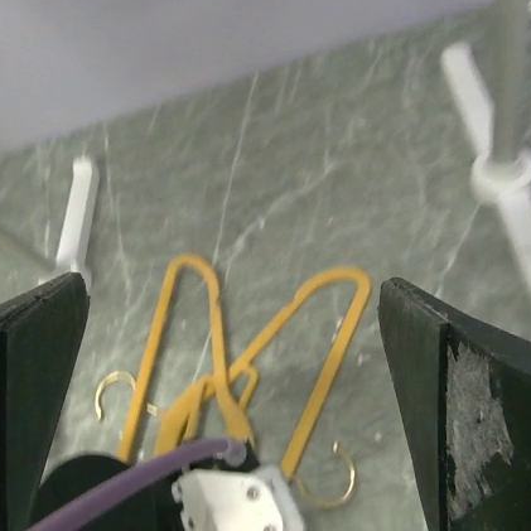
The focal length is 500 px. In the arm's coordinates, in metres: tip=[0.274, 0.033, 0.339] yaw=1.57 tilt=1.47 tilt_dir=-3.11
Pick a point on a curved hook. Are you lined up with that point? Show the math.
Curved hook: at (338, 449)
Going straight down, the gripper lands at: (374, 451)
Gap right in the image ≈ -0.030 m
Gap up in the image ≈ 0.003 m
Image right, in the arm's axes = (cos(yaw), sin(yaw)) = (cos(1.57), sin(1.57)) = (0.001, 1.000)
Image up, in the arm's axes = (-sin(yaw), cos(yaw)) = (-1.000, 0.001)
Move = gap right × image right + gap up × image up = -0.030 × (0.001, 1.000) + 0.003 × (-1.000, 0.001) = (-0.003, -0.030) m
Goal = tip + move = (0.274, 0.033) + (-0.003, -0.030) = (0.271, 0.003) m
Distance to move = √((-0.003)² + (-0.030)²) = 0.030 m
Lined up (within 0.02 m)? 0.030 ≥ 0.02, so no
